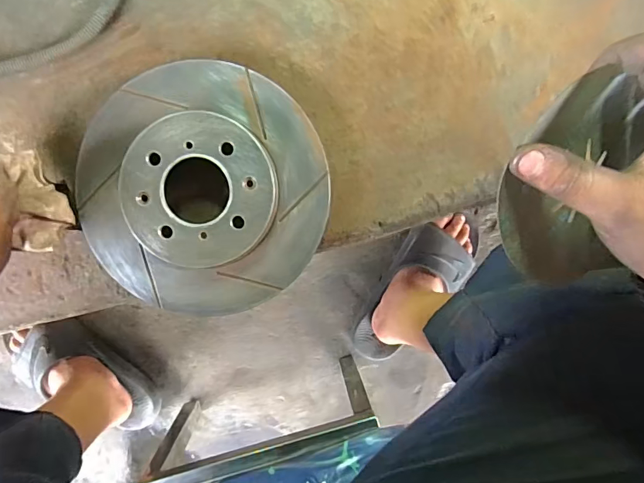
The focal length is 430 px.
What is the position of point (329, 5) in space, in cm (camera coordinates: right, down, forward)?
(0.6, -24.0, 44.3)

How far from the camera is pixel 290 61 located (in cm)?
45.0

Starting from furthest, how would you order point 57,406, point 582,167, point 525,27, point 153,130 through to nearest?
1. point 57,406
2. point 525,27
3. point 153,130
4. point 582,167

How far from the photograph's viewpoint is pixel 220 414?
0.71 metres

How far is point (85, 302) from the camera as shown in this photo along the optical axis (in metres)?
0.47

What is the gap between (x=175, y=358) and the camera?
0.70 m

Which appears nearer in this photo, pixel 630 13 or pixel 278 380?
pixel 630 13

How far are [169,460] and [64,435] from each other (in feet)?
0.46

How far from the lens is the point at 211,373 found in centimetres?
71.7

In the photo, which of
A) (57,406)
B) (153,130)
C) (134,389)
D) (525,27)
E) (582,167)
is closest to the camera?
(582,167)

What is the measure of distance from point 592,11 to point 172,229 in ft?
1.57

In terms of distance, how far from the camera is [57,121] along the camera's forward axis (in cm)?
44.4

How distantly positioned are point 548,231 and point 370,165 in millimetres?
241

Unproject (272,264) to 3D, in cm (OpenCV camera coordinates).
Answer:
(-5.1, 2.4, 44.1)

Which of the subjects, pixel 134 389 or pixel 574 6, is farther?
pixel 134 389

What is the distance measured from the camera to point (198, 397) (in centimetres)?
71.2

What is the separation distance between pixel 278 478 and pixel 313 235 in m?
0.28

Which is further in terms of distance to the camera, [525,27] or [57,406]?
[57,406]

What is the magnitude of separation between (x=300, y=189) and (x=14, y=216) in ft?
0.88

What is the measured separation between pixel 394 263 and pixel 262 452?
344mm

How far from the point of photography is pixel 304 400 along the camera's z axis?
72.4 cm

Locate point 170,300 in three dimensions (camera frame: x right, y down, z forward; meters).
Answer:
(-0.159, 0.061, 0.440)

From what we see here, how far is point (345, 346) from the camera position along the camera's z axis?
28.10 inches
